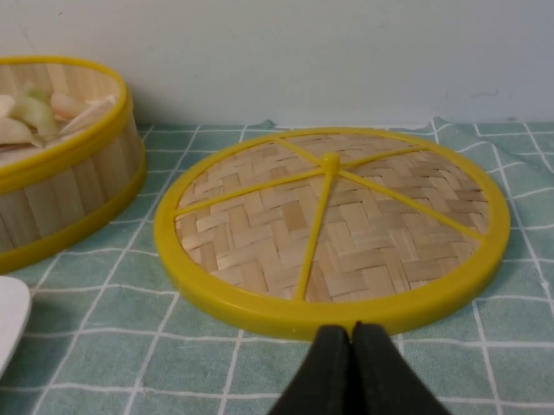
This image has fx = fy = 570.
[request] Depth-wise, which is further back, the spot at x=271, y=117 or the spot at x=526, y=286?
[reply] the spot at x=271, y=117
[request] So which is further, the spot at x=20, y=266 or the spot at x=380, y=27?
[reply] the spot at x=380, y=27
[request] Say the depth of the spot at x=56, y=95. I need it in mm.
[reply] 540mm
[request] Distance of the spot at x=52, y=310 from camera < 300mm? Reply YES or NO.
[reply] NO
[request] Report the depth value at the spot at x=95, y=291. I need it in mm.
[reply] 366mm
[request] What's the spatial distance between the spot at x=52, y=310 and the spot at x=95, y=291, in mm?
[reply] 26mm
